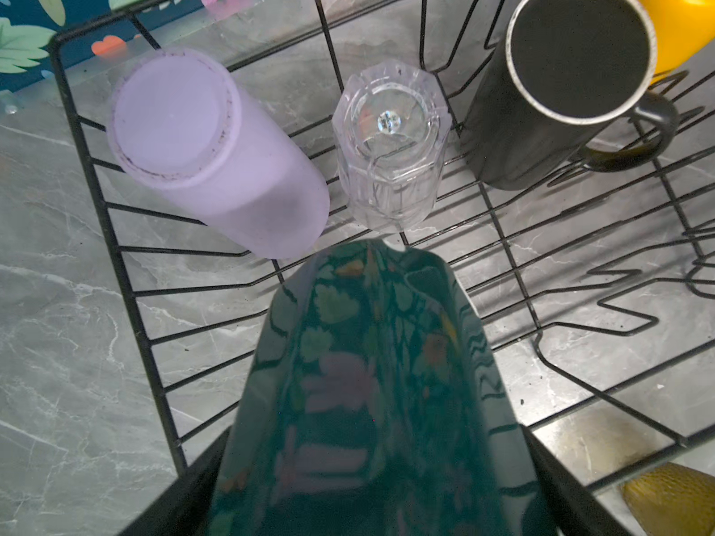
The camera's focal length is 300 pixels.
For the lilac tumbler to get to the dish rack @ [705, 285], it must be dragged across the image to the right.
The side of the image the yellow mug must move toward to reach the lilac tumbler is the left.
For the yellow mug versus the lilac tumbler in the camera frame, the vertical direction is up.
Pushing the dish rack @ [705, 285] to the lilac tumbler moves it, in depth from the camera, closer
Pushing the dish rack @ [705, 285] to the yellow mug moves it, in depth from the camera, closer
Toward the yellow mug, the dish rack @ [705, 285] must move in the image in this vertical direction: up.
